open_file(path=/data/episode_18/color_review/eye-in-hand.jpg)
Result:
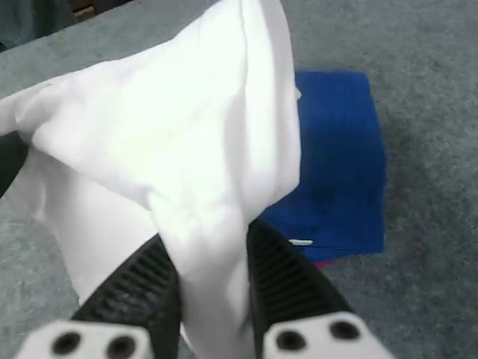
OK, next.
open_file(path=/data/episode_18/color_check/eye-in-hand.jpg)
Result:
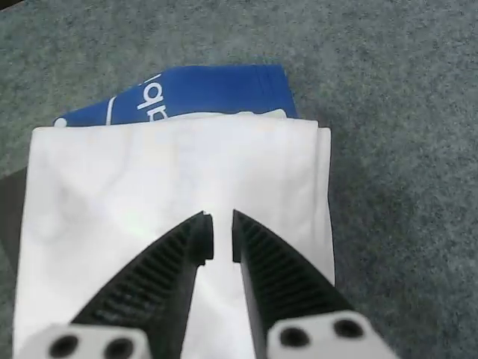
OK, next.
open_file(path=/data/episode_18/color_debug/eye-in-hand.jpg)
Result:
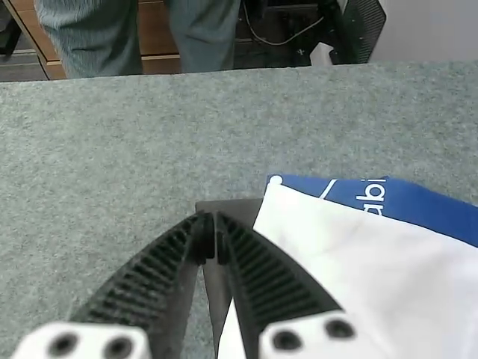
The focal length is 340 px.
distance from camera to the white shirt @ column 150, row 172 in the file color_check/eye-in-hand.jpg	19 centimetres.
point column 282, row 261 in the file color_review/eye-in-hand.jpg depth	10 centimetres.
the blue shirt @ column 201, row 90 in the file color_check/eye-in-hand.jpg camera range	20 centimetres.
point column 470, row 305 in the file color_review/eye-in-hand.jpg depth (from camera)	25 centimetres.
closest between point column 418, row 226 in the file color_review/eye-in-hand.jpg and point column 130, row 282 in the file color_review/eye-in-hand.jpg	Point column 130, row 282 in the file color_review/eye-in-hand.jpg.
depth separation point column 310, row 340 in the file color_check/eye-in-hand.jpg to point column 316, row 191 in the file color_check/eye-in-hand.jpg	11 centimetres.
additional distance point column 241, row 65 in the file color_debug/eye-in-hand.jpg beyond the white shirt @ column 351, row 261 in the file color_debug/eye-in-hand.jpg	120 centimetres.
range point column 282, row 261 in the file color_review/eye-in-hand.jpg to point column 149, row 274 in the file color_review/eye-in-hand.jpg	4 centimetres.
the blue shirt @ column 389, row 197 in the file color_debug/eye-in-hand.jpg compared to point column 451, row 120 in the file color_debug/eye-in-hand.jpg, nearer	The blue shirt @ column 389, row 197 in the file color_debug/eye-in-hand.jpg.
